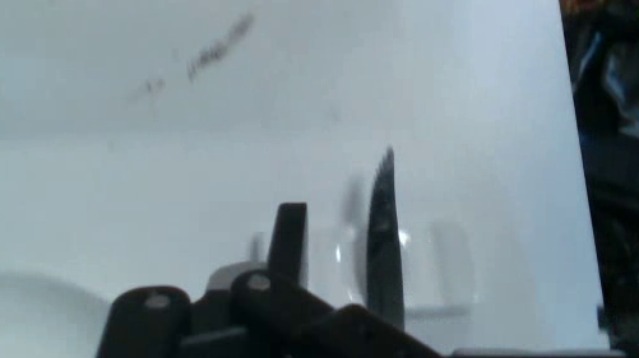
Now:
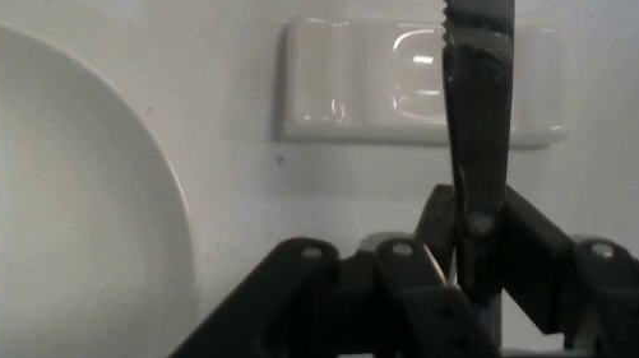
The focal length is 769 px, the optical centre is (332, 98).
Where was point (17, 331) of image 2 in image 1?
out of view
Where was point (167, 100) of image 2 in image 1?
hidden
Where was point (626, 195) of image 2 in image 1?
[537, 343]
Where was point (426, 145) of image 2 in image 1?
hidden
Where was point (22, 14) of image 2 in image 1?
[50, 256]
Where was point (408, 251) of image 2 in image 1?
on the gripper
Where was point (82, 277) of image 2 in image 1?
out of view
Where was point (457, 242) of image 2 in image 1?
out of view
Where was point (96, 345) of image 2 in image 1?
out of view
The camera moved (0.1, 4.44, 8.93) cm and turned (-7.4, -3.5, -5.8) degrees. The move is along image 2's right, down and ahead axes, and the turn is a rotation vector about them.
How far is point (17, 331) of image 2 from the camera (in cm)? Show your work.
Match in image 1: out of view, so can't triangulate
Depth by eye ~ 26.7 cm
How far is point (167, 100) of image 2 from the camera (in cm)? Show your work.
Match in image 1: hidden, so can't triangulate
Depth by eye ~ 28.6 cm
